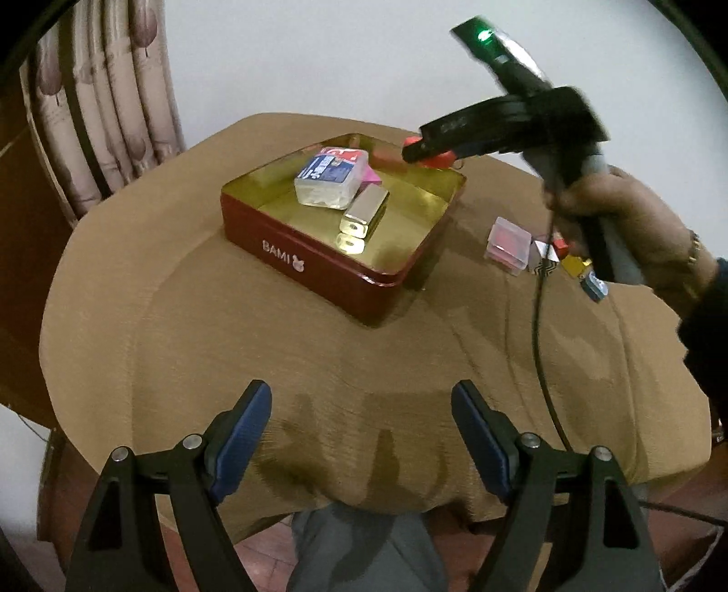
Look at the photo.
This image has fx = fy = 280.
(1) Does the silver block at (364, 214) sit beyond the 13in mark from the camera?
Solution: Nope.
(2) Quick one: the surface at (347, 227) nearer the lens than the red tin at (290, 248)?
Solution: Nope.
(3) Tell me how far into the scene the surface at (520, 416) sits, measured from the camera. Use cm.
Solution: Approx. 16.7cm.
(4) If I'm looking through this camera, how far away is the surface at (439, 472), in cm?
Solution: Approx. 13.6cm.
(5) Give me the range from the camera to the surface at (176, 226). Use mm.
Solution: Approx. 224mm.
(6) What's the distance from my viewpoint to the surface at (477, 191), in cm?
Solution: Approx. 36.1cm.
